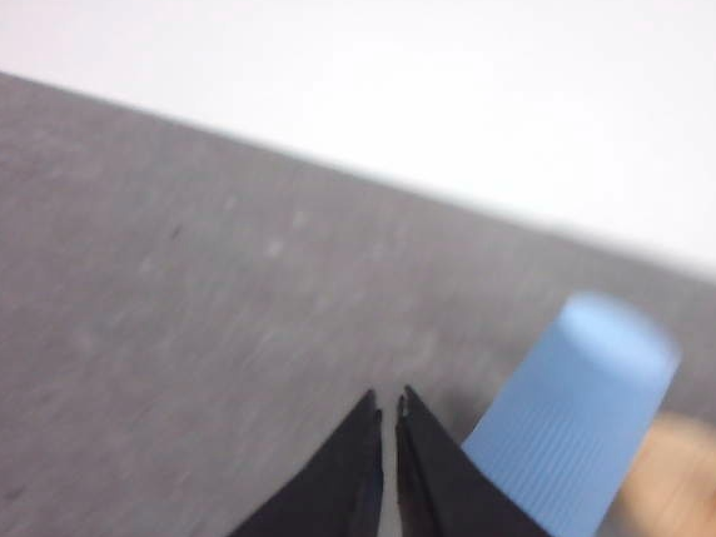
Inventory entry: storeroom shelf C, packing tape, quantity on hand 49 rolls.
Q1. Is the upside-down cup at (580, 421) further away from the camera than the spot at (691, 495)?
A1. no

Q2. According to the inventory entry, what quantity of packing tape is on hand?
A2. 49 rolls

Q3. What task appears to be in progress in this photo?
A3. Possibly tabletop object handling with a gripper.

Q4. Between the spot at (41, 352) and the spot at (376, 163), what's the distance?
A4. It comes to 49.6 centimetres.

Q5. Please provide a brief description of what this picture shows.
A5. The picture shows a tilted, blurry view of a speckled grey surface against a white background, with a light blue object resembling an upside-down cup, part of a tan object at the right edge, and dark gripper fingers at the bottom.

Q6. ok so the spot at (180, 274) and the spot at (182, 114), which one is further away from the camera in this shot
A6. I think the spot at (182, 114).

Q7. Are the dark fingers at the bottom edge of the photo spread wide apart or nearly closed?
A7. The tips of the dark fingers are nearly closed, with only a narrow gap between them.

Q8. how far apart the spot at (679, 446) and the upside-down cup at (580, 421)
A8. It's about 17.0 centimetres.

